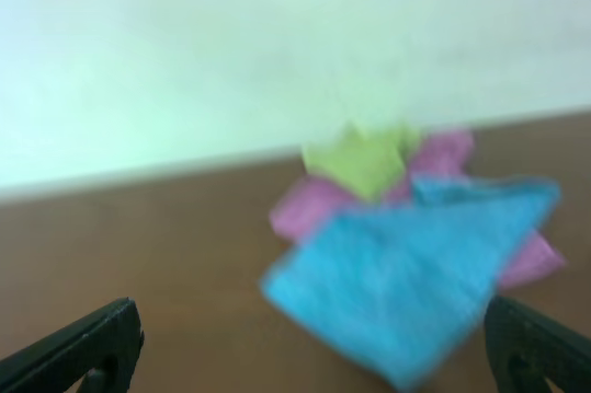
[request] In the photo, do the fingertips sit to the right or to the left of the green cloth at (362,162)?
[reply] left
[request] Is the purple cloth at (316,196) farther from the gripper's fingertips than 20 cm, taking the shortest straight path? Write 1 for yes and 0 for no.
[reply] 1
